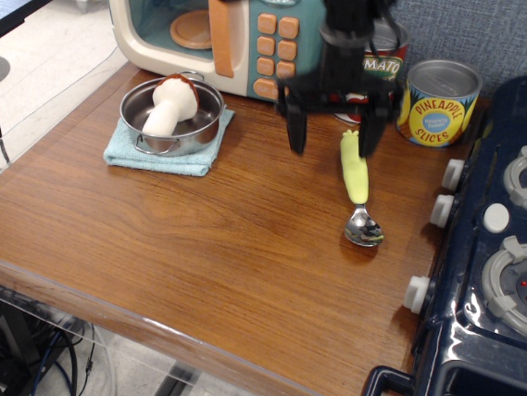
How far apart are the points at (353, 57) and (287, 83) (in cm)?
5.5
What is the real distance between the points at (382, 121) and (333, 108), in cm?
4.0
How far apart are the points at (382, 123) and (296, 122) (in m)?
0.068
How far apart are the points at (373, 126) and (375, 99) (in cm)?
2.1
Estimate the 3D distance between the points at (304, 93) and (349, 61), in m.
0.057
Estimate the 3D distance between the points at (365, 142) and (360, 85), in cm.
5.0
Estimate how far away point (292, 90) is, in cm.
45.6
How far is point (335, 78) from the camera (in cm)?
42.8
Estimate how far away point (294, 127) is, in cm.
46.1
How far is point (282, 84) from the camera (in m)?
0.443
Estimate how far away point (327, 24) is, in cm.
40.5
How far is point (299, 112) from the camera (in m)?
0.450
